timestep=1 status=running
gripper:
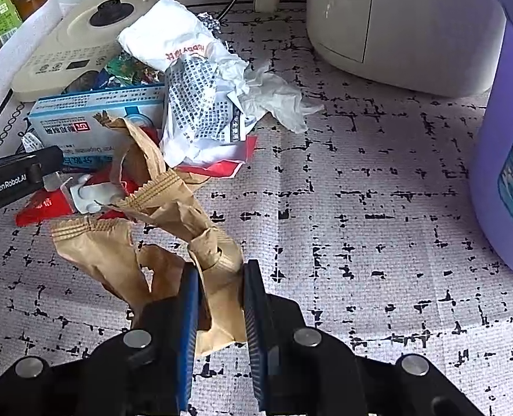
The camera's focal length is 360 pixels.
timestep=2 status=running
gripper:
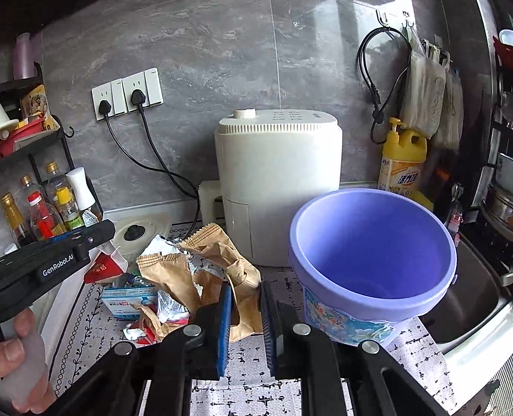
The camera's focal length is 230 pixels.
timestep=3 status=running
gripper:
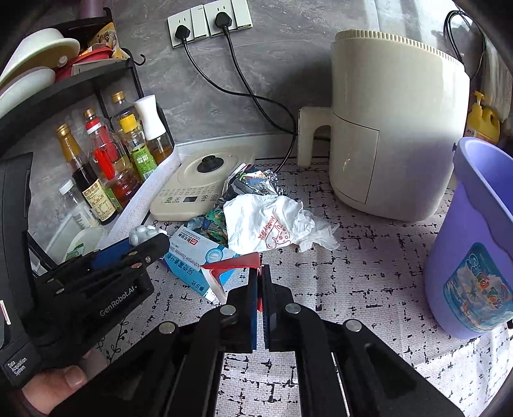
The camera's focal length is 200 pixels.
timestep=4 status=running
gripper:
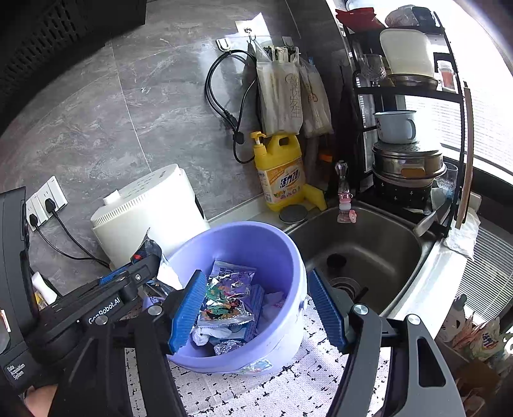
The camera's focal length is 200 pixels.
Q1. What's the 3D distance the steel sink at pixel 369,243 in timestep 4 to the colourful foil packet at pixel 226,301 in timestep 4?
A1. 462 mm

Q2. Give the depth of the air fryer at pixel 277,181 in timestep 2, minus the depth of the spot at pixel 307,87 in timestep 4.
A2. -144 mm

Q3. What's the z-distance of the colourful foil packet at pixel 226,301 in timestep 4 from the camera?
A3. 250 mm

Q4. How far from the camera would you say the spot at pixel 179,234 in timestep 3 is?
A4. 263 mm

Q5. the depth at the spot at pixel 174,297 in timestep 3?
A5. 221 mm

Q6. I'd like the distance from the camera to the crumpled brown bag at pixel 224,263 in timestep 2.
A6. 136 mm

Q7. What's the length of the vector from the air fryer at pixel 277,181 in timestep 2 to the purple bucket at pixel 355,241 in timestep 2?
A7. 147 mm

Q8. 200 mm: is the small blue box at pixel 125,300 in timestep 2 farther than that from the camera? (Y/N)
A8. Y

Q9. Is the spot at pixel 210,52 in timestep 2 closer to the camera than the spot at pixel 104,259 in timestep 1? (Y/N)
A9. N

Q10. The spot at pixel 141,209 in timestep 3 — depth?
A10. 349 mm

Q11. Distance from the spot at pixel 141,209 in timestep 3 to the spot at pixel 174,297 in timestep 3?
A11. 217 mm

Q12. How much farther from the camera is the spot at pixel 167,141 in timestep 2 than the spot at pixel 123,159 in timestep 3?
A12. 173 mm

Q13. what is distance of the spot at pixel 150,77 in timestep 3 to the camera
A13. 329 mm

